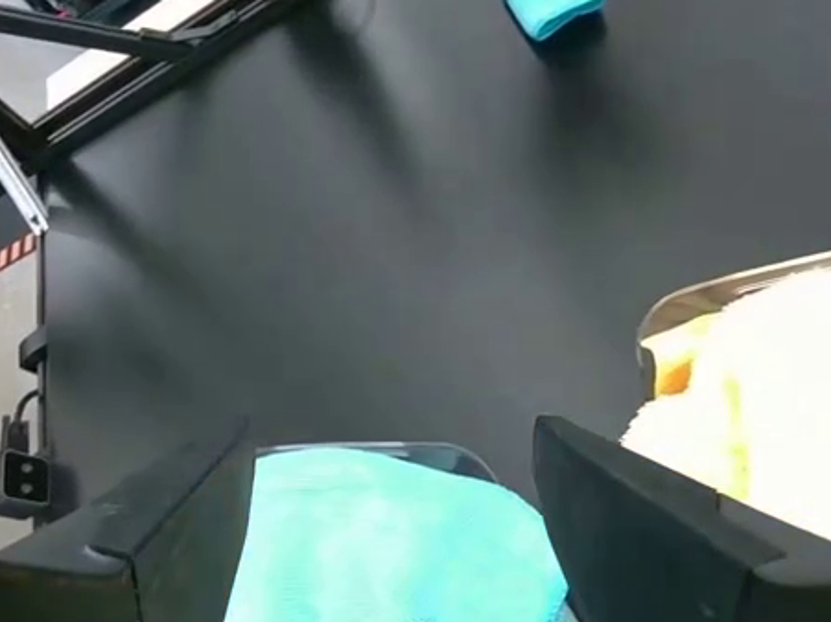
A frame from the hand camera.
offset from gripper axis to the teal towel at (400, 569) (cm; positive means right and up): 1.2, -11.0
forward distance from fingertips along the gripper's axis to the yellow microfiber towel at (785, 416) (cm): 7.7
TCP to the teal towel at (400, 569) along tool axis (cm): 8.8
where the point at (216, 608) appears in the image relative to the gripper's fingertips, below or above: below
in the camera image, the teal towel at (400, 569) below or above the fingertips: below
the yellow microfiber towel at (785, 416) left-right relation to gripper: right
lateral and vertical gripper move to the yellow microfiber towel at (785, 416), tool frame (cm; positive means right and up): 13.5, -3.8
